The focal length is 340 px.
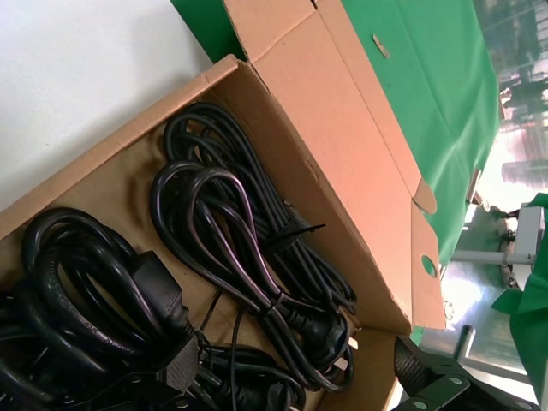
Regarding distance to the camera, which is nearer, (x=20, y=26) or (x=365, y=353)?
(x=20, y=26)

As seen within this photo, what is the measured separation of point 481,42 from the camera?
61.0 cm

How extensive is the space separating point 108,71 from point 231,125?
0.238 ft

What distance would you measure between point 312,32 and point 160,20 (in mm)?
126

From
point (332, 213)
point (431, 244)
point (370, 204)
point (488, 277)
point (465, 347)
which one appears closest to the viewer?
point (332, 213)

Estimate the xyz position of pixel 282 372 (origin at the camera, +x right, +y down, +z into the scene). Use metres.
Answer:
(0.004, 0.101, 0.206)

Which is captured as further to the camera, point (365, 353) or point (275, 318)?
point (365, 353)

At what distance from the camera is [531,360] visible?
122.5cm

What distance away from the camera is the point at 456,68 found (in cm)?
52.6

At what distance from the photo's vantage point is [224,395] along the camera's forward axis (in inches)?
7.17

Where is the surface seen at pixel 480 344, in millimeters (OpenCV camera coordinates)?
(1572, 1052, 2546)

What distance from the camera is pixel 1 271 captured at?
14.1cm

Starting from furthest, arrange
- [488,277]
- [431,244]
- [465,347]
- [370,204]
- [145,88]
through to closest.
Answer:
[488,277] → [465,347] → [431,244] → [370,204] → [145,88]

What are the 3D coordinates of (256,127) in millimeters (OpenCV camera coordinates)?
(-12, -49, 203)

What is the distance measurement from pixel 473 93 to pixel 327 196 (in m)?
0.502

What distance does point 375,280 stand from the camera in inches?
9.70

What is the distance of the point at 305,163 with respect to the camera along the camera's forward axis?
0.205 meters

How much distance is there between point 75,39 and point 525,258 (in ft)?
5.603

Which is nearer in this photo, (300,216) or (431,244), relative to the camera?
(300,216)

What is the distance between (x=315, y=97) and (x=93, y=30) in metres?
0.142

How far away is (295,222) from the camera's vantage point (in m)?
0.225

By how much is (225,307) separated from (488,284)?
315.1 cm

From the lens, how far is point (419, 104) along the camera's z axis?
1.430ft
